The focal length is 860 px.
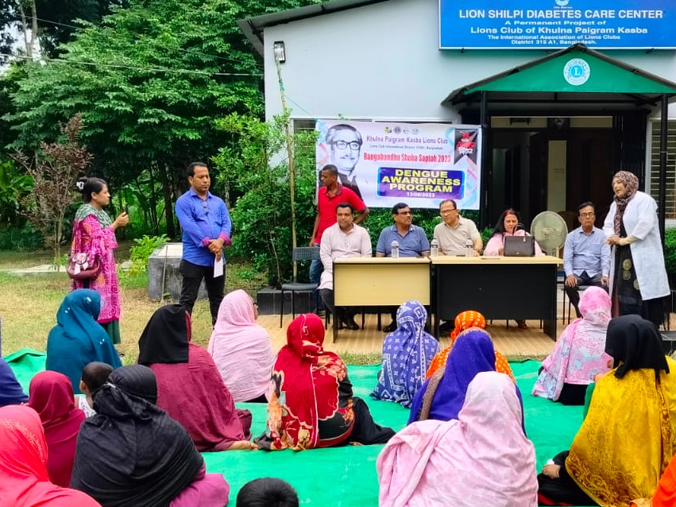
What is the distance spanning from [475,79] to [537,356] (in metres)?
6.05

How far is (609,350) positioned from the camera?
4351 millimetres

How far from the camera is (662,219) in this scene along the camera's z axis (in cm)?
1071

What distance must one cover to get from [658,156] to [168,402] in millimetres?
9806

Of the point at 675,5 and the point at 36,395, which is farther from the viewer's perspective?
the point at 675,5

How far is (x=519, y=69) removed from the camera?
1139 centimetres

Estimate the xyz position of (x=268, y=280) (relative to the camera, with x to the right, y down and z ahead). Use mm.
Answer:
(-999, 389, 12655)

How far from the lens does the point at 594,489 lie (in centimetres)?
445

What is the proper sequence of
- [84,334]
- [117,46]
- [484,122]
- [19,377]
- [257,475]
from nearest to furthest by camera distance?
1. [257,475]
2. [84,334]
3. [19,377]
4. [484,122]
5. [117,46]

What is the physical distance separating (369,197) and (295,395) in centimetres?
703

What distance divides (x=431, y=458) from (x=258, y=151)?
859 cm

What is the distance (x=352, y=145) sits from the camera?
40.8 ft

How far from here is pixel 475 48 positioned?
13.0 meters

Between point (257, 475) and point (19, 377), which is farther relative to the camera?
point (19, 377)

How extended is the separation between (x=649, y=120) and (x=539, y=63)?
2809 millimetres

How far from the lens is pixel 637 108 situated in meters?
13.2

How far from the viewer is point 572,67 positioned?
11.4m

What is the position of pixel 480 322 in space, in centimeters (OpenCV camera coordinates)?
(101, 48, 594)

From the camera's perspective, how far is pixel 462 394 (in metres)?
4.82

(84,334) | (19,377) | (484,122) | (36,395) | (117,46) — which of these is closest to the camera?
(36,395)

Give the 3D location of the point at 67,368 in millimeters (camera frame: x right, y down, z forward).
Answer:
(-1931, 827, 6373)

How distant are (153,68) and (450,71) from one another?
8.34 meters

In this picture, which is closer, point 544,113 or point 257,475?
point 257,475
